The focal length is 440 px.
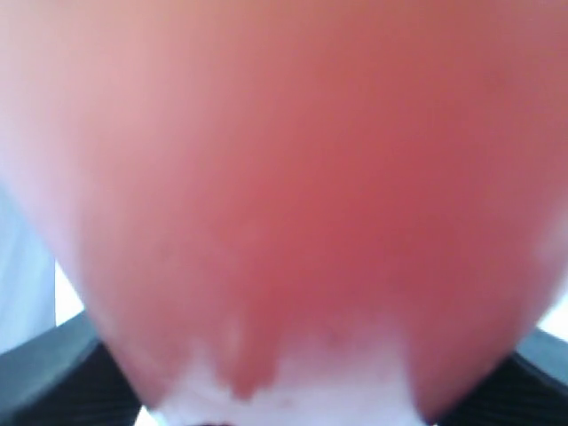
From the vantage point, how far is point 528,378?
0.069 meters

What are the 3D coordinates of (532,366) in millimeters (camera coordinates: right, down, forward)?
(39, 27, 69)

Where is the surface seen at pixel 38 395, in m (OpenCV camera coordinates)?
(-0.034, 0.028, 0.062)

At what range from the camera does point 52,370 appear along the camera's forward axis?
68mm

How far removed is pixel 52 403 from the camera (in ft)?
0.213

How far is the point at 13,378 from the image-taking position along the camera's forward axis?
66 millimetres

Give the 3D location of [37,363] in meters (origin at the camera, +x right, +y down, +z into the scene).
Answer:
(-0.039, 0.027, 0.070)

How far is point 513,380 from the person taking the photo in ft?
0.238

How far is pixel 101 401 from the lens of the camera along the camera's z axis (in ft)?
0.259

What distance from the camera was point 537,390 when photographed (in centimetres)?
6.8

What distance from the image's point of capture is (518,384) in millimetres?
71

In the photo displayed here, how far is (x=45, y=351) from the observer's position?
7.4cm

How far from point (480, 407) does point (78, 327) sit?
0.076 meters
